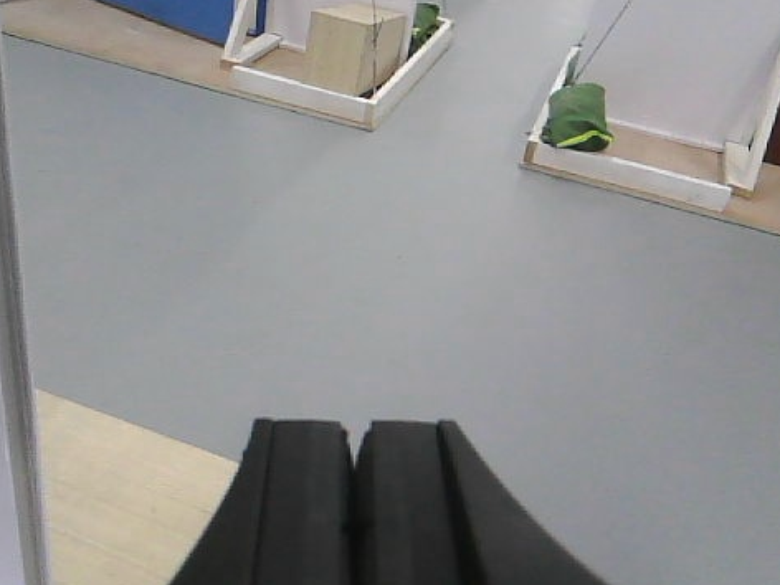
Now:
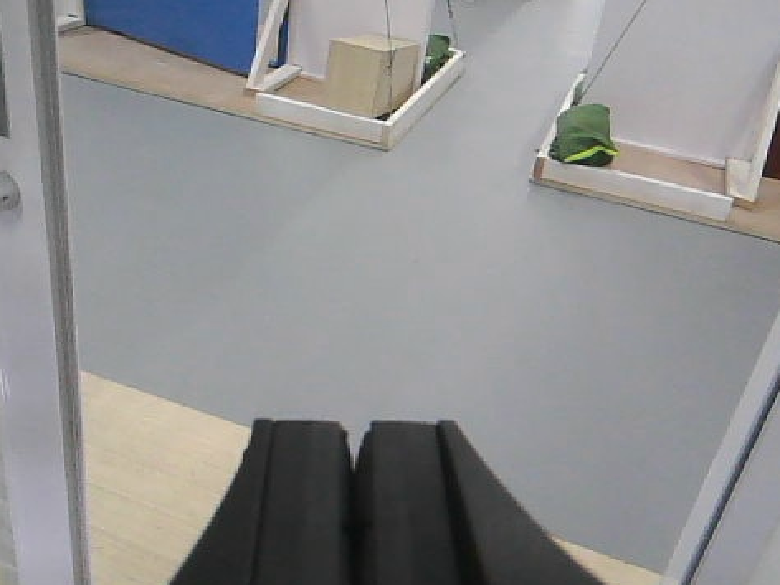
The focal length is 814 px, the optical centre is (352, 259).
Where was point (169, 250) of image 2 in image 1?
[135, 245]
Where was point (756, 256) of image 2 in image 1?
[755, 252]
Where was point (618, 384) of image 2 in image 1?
[612, 399]
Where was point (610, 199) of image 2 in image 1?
[604, 186]
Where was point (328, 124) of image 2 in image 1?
[308, 101]
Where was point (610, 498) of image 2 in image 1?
[604, 532]
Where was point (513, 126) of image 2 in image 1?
[503, 104]
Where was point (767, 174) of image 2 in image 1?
[767, 160]
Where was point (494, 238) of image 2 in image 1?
[483, 232]
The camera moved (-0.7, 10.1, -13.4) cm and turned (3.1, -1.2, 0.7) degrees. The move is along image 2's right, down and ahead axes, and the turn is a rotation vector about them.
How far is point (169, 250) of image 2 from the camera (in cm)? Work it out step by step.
Match in image 1: (135, 245)
Lens distortion: small
With the camera's turn undone = (135, 245) rotated by (-3.1, 1.2, -0.7) degrees = (153, 292)
Parallax in y = 292 - 250 = 42 px
Pixels from centre = 292 - 259 = 33 px
Depth = (focal length * move down - pixels from centre * move ahead) / parallax = (814 * 10.1 - 33 * (-13.4)) / 42 = (8221.4 - (-442.2)) / 42 = 8663.6 / 42 = 206.3 cm
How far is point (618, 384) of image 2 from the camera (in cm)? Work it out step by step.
Match in image 1: (612, 399)
Lens distortion: small
With the camera's turn undone = (612, 399) rotated by (-3.1, 1.2, -0.7) degrees = (636, 443)
Parallax in y = 443 - 384 = 59 px
Pixels from centre = 443 - 259 = 184 px
Depth = (focal length * move down - pixels from centre * move ahead) / parallax = (814 * 10.1 - 184 * (-13.4)) / 59 = (8221.4 - (-2465.6)) / 59 = 10687 / 59 = 181.1 cm
